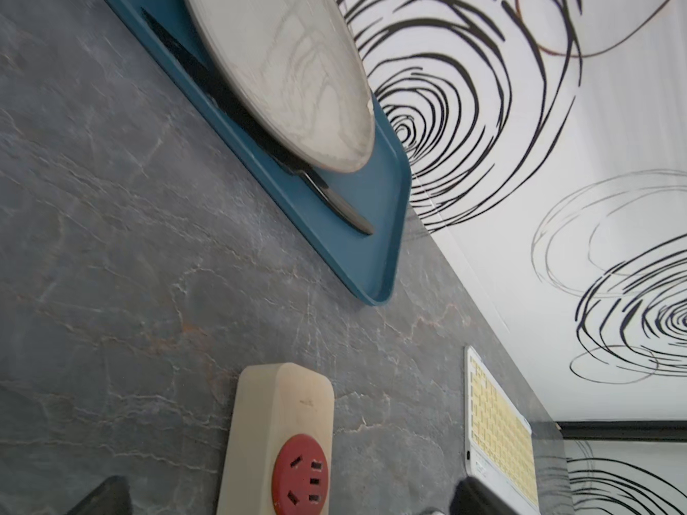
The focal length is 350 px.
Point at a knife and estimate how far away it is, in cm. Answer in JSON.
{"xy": [208, 79], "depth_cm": 20.7}
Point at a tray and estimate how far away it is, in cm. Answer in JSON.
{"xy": [363, 257], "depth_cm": 30.0}
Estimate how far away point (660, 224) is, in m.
0.41
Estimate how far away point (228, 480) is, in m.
0.16
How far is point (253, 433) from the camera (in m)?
0.16
